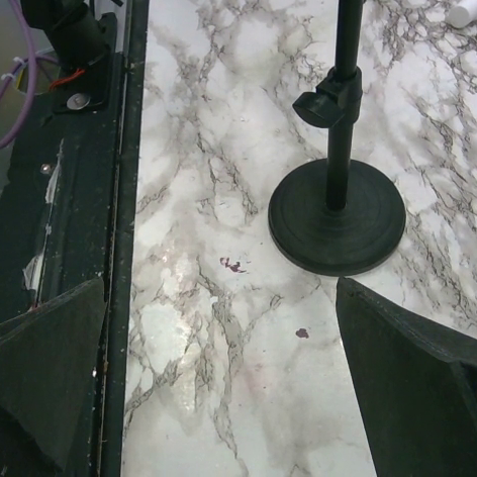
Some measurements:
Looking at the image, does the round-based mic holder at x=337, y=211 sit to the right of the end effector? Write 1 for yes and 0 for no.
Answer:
1
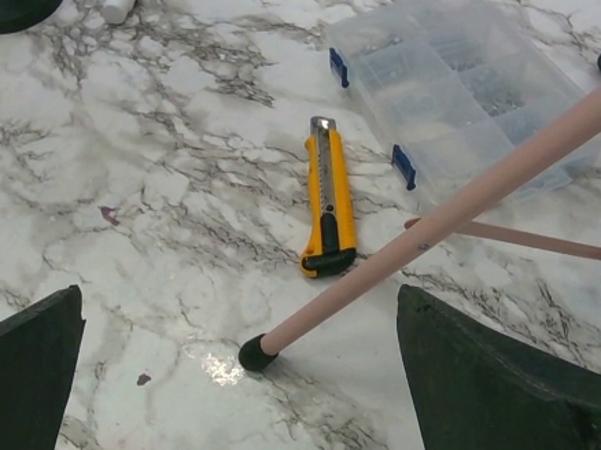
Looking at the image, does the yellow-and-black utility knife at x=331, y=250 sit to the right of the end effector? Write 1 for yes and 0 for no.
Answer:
1
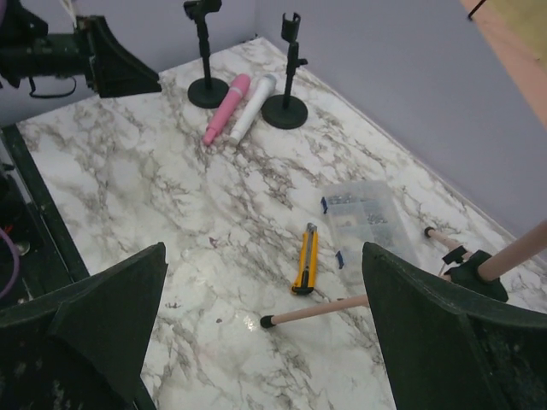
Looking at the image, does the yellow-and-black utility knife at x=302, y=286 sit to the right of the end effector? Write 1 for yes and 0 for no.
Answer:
1
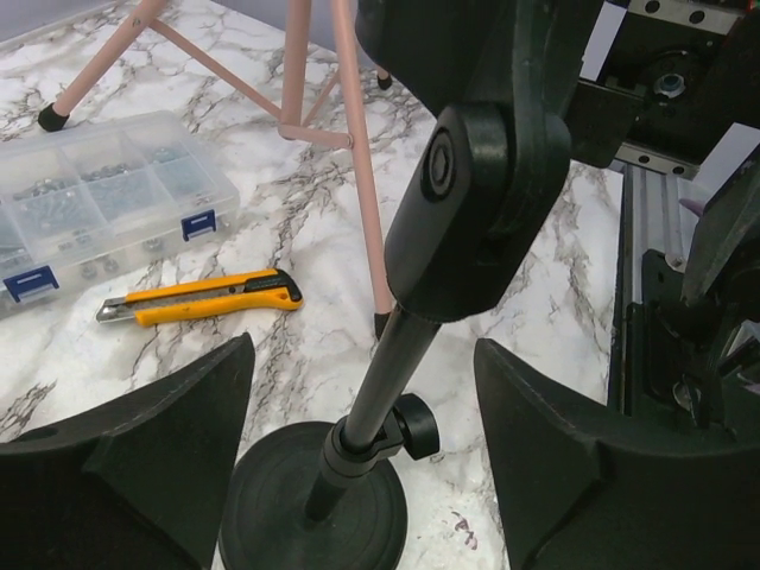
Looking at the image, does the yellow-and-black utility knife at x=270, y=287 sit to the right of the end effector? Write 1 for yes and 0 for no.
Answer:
0
